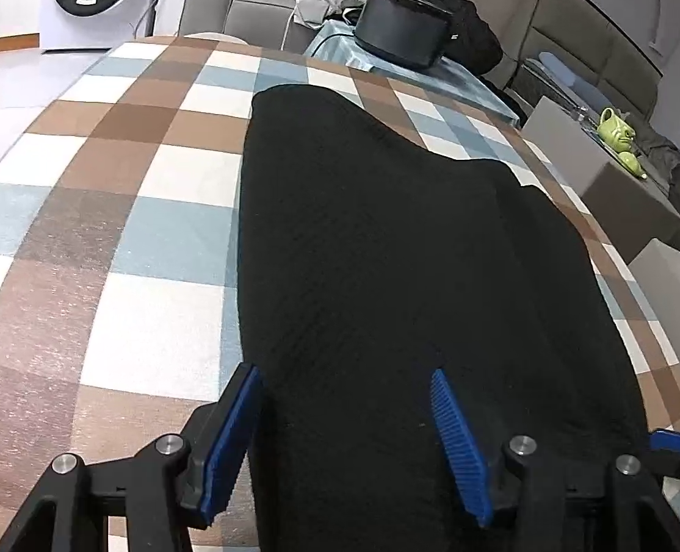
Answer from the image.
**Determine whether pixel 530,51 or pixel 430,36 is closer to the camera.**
Pixel 430,36.

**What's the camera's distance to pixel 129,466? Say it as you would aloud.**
Sixty-seven millimetres.

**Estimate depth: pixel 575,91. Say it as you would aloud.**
Two thousand two hundred twelve millimetres.

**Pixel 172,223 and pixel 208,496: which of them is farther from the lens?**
Pixel 172,223.

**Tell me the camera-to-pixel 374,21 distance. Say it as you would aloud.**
One thousand forty-four millimetres.

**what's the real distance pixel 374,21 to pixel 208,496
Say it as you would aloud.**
One thousand three hundred thirty-two millimetres.

